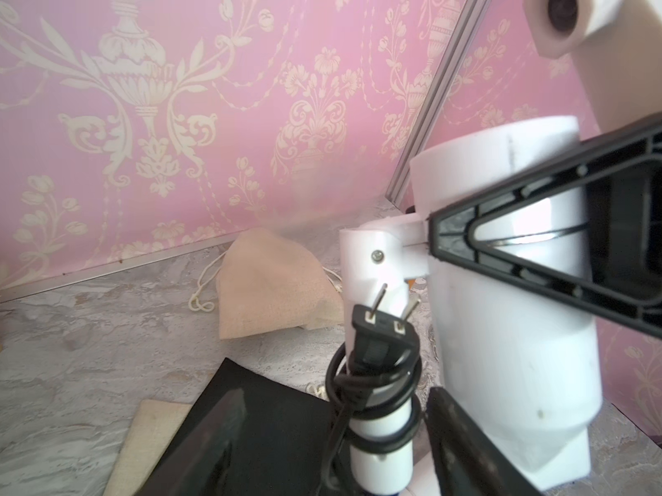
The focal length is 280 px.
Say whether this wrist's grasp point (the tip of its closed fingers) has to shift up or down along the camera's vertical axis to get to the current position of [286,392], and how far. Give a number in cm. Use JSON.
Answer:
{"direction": "down", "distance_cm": 13.0}

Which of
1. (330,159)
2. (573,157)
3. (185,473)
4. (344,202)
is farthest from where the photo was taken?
(344,202)

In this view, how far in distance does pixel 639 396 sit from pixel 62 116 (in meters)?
1.002

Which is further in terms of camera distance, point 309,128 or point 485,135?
point 309,128

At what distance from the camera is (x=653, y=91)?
10.0cm

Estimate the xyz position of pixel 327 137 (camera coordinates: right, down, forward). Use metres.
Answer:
(-0.006, -0.216, 0.580)

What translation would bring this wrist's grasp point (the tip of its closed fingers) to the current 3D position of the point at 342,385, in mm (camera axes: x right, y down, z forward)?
(3, 7, 25)

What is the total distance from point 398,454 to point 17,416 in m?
0.422

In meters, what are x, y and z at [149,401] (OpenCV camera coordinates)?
(-0.216, 0.172, 0.340)

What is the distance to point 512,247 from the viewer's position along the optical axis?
97 millimetres

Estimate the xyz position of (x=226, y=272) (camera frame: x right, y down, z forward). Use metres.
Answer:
(-0.165, 0.036, 0.447)

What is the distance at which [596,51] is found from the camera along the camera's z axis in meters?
0.116

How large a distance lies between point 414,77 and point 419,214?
60.9 cm

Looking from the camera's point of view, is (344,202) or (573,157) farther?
(344,202)

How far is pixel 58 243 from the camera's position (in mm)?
418

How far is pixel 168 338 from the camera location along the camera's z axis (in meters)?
0.401

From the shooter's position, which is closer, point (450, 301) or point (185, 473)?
point (185, 473)

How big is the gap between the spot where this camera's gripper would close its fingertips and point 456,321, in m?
0.059

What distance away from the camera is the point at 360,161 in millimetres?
687

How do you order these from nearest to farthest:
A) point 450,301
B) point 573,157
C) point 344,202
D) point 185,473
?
point 185,473
point 573,157
point 450,301
point 344,202

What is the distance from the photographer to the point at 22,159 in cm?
33.7

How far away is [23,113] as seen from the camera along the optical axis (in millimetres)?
313

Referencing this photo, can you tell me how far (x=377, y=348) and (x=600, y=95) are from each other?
0.144 meters

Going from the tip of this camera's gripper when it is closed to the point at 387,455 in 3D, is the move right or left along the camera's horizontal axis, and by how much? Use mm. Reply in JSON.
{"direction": "right", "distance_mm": 23}

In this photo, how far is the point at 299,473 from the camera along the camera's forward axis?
31.5cm

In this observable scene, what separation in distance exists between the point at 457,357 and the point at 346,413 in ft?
0.175

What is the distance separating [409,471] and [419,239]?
102mm
